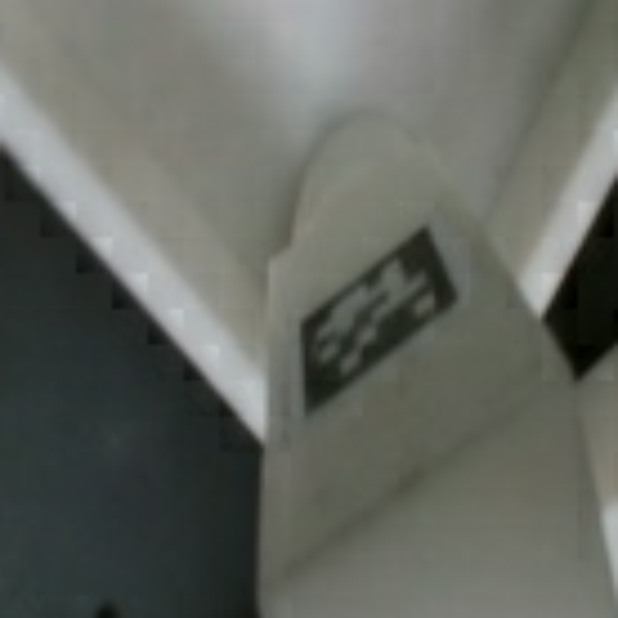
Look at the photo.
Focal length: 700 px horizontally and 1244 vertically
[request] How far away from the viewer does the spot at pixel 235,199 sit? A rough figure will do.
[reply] 15 cm
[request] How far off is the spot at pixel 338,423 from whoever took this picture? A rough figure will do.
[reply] 7 cm
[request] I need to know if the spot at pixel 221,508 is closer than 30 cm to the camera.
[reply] yes
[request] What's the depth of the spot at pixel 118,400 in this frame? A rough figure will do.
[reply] 17 cm
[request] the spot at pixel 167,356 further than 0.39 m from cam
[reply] no
